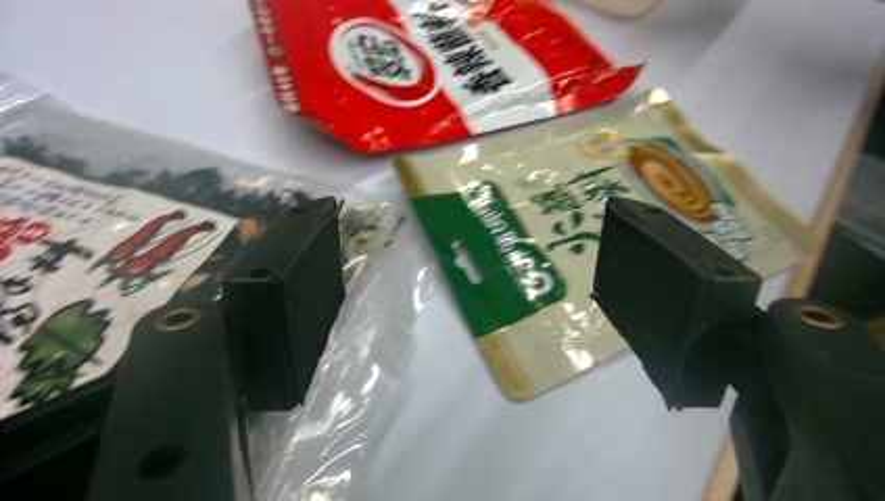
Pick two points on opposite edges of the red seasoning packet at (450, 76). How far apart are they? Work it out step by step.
Physical span ≈ 21.6 cm
Opposite edges: (272, 76), (635, 76)
Apparent span = 635 − 272 = 363 px
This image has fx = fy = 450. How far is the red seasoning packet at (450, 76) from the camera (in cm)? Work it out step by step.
Depth = focal length × physical span ÷ apparent span = 450 × 21.6 ÷ 363 = 26.8 cm
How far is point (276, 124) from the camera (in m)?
0.26
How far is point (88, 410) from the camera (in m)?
0.07
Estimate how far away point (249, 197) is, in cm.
20.1
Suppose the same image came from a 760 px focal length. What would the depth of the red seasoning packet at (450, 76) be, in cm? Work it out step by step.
Depth = focal length × physical span ÷ apparent span = 760 × 21.6 ÷ 363 = 45.2 cm
